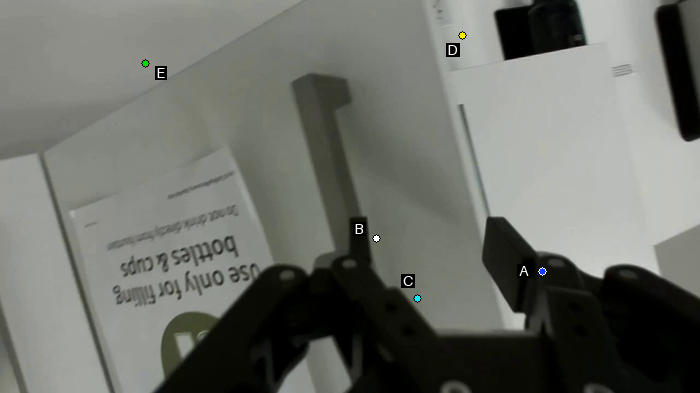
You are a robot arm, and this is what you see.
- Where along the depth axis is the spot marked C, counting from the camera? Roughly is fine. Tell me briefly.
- Roughly 0.21 m.
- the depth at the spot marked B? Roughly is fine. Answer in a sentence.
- The camera is 0.21 m from the spot marked B.
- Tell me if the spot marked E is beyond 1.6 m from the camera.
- no
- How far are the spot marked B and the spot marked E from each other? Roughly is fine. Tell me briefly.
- Around 0.61 m, point to point.
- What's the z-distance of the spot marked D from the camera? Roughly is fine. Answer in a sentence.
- That's 0.87 m.
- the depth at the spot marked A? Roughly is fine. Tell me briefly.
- Estimated at 0.12 m.
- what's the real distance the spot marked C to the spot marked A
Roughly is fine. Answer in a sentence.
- They're about 0.10 m apart.
